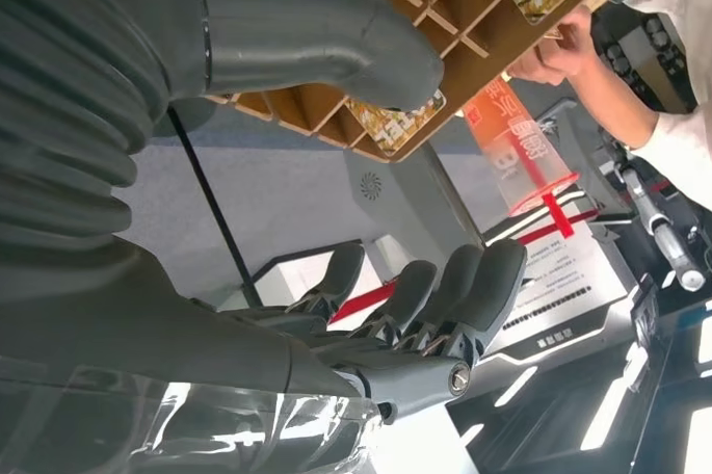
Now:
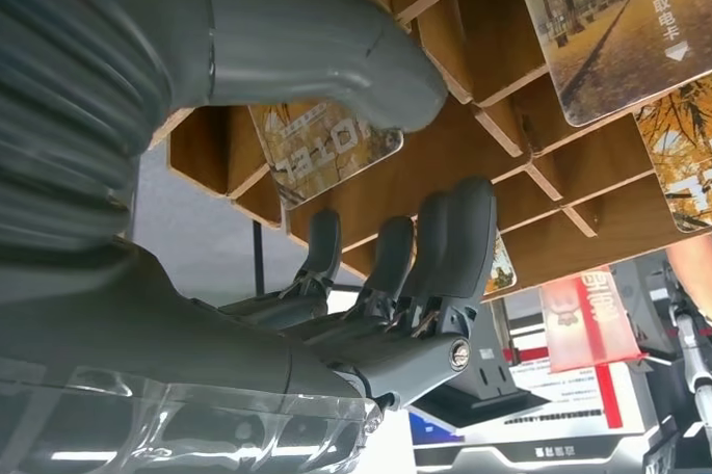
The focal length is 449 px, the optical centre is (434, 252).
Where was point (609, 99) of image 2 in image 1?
out of view
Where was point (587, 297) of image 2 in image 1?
[520, 145]
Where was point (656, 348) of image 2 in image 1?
[614, 213]
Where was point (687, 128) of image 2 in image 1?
out of view
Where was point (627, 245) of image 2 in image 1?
[509, 52]
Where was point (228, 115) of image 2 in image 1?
hidden
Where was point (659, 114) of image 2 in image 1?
out of view
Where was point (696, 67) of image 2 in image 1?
out of view
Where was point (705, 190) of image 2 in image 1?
out of view
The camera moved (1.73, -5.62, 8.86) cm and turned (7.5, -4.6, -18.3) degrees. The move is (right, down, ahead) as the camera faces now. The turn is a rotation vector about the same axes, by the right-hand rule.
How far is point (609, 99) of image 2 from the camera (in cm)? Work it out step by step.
Match in image 1: out of view, so can't triangulate
Depth by eye ~ 11.1 cm
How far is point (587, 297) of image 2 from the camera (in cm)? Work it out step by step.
Match in image 1: (520, 145)
Lens distortion: small
Corrected for the turn = (520, 145) rotated by (-7.5, 4.6, 18.3) degrees = (576, 241)
Shift in y = 241 - 297 = -56 px
Pixels from centre = 241 - 252 = -11 px
Depth = (focal length * move down - pixels from centre * move ahead) / shift = (449 * (-5.62) - (-11) * 8.86) / (-56) = (-2523.38 - (-97.46)) / (-56) = -2425.92 / (-56) = 43.3 cm
